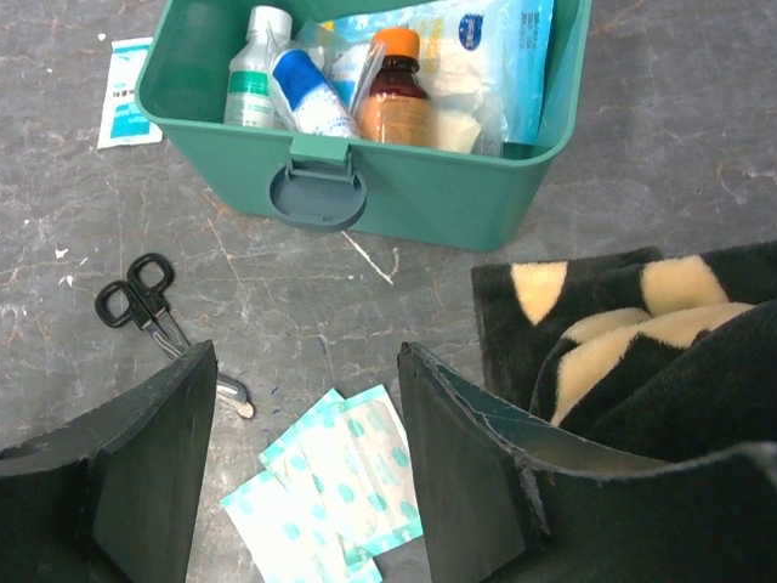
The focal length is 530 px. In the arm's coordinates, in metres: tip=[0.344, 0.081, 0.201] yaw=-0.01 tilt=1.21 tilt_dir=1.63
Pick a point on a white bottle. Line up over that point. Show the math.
White bottle: pixel (248, 102)
Going straight down, the gripper lands at: (364, 412)
Gap right in the image ≈ -0.064 m
Gap up in the image ≈ 0.192 m
Image right, in the arm's axes = (cos(yaw), sin(yaw)) = (cos(-0.01), sin(-0.01)) = (1.000, -0.010)
Image up, in the arm's axes = (-sin(yaw), cos(yaw)) = (0.010, 1.000)
Move = gap right · image right + gap up · image up = -0.064 · (1.000, -0.010) + 0.192 · (0.010, 1.000) = (-0.062, 0.193) m
Goal = tip + move = (0.344, 0.081) + (-0.062, 0.193) = (0.282, 0.274) m
Distance to move = √((-0.062)² + 0.193²) = 0.203 m
Lined up before the move (within 0.02 m)? 0.203 ≥ 0.02, so no
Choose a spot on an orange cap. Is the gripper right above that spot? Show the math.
Orange cap: pixel (402, 41)
Going straight down, the gripper lands at: (364, 412)
Gap right in the image ≈ 0.036 m
Gap up in the image ≈ 0.197 m
Image right, in the arm's axes = (cos(yaw), sin(yaw)) = (cos(-0.01), sin(-0.01)) = (1.000, -0.010)
Image up, in the arm's axes = (-sin(yaw), cos(yaw)) = (0.010, 1.000)
Move = gap right · image right + gap up · image up = 0.036 · (1.000, -0.010) + 0.197 · (0.010, 1.000) = (0.038, 0.197) m
Goal = tip + move = (0.344, 0.081) + (0.038, 0.197) = (0.382, 0.278) m
Distance to move = √(0.038² + 0.197²) = 0.201 m
Lined up (within 0.02 m)? 0.201 ≥ 0.02, so no
